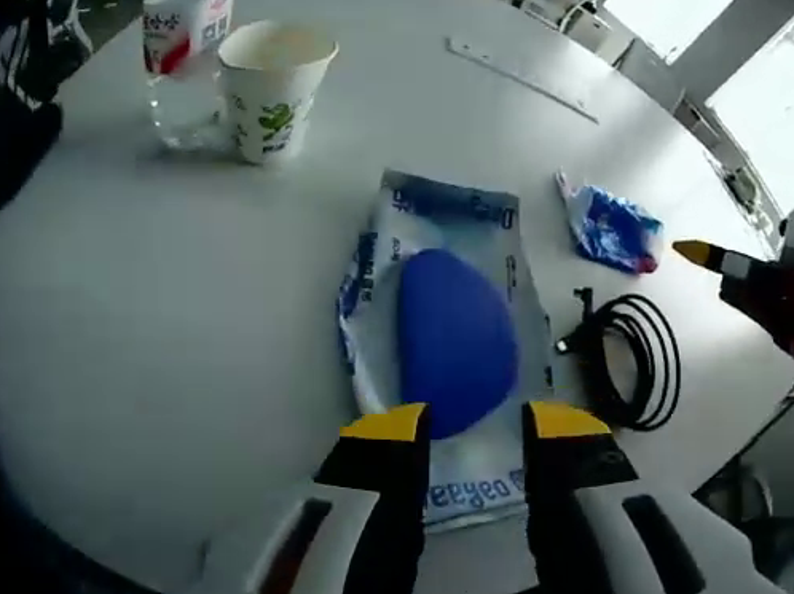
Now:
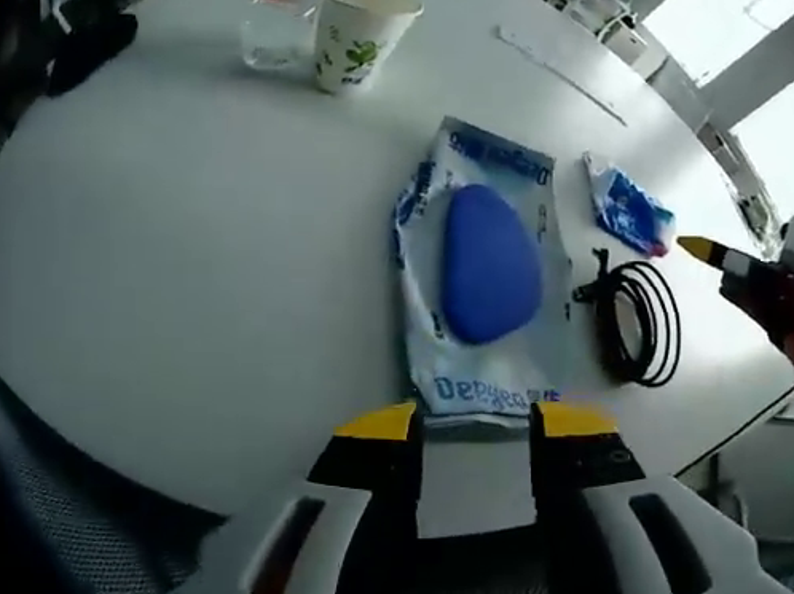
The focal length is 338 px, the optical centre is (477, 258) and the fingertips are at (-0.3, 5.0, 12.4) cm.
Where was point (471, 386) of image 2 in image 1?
[444, 490]
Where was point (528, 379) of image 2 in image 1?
[509, 461]
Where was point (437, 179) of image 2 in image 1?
[382, 253]
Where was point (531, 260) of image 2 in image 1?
[502, 324]
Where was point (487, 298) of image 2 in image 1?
[455, 384]
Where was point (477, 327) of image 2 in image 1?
[447, 420]
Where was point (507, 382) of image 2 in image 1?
[486, 472]
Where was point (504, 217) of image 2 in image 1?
[466, 281]
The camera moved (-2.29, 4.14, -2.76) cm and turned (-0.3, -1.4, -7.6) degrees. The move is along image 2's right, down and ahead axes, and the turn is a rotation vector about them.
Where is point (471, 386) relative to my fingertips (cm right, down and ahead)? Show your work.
Same point in image 1: (444, 490)
Lens distortion: too large to triangulate
Estimated depth ~ 15.8 cm
Right of the camera ~ -0.3 cm
Down from the camera ~ 6.4 cm
Offset = (right, down, depth) - fingertips = (-0.3, 6.4, 15.8) - (-0.3, 5.0, 12.4) = (0.0, 1.4, 3.4) cm
Would closing now pinch that exact spot? no
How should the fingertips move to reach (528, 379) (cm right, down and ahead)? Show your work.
Same point in image 1: (509, 461)
Lens distortion: too large to triangulate
Estimated depth ~ 19.1 cm
Right of the camera ~ 3.0 cm
Down from the camera ~ 7.3 cm
Offset = (right, down, depth) - fingertips = (3.0, 7.3, 19.1) - (-0.3, 5.0, 12.4) = (3.3, 2.3, 6.7) cm
Would closing now pinch that exact spot? no
